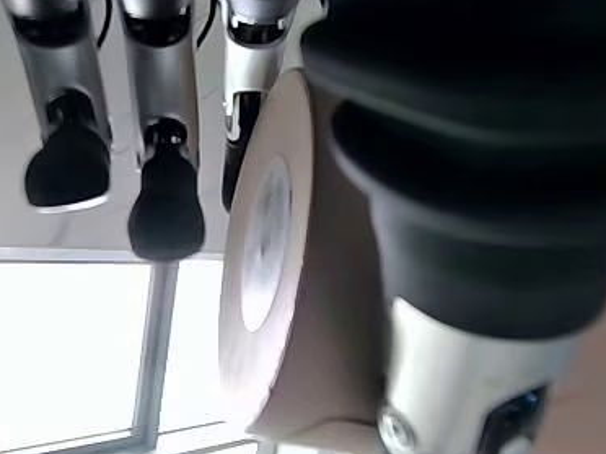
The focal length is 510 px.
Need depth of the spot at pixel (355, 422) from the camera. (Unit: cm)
9.5 centimetres
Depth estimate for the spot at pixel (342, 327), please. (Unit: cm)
8.7 centimetres
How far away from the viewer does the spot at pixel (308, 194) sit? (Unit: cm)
8.6 centimetres
